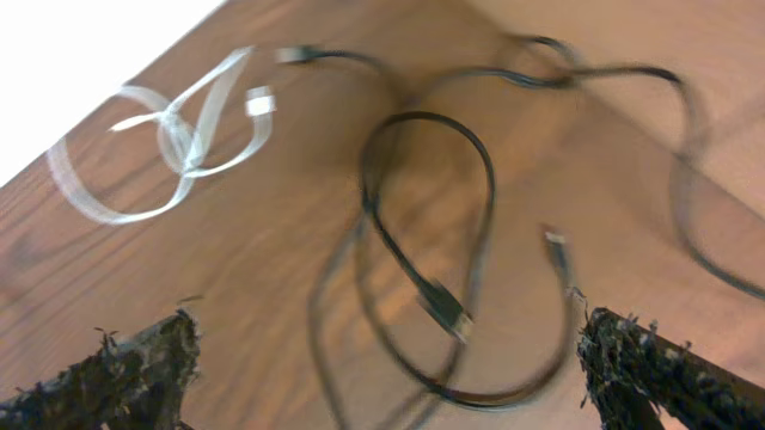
Aligning the TCP with the plug @ (439, 302) requires a shift to the right.
Along the gripper's pointing direction, the plug @ (439, 302) lies ahead of the fingertips by sixteen centimetres.
